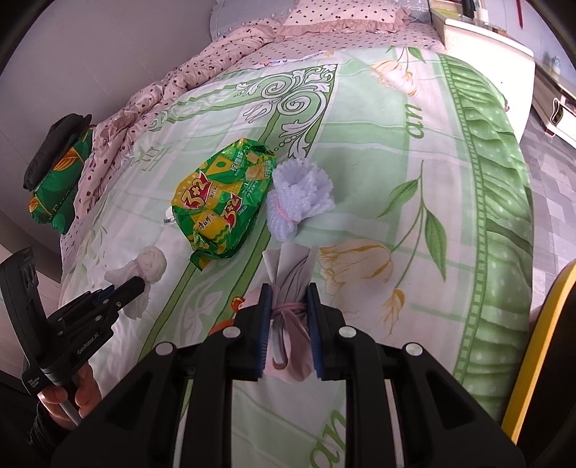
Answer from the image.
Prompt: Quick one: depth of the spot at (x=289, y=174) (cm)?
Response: About 18.3 cm.

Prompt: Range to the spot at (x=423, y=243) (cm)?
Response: About 16.5 cm.

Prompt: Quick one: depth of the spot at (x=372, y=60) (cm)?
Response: About 29.4 cm.

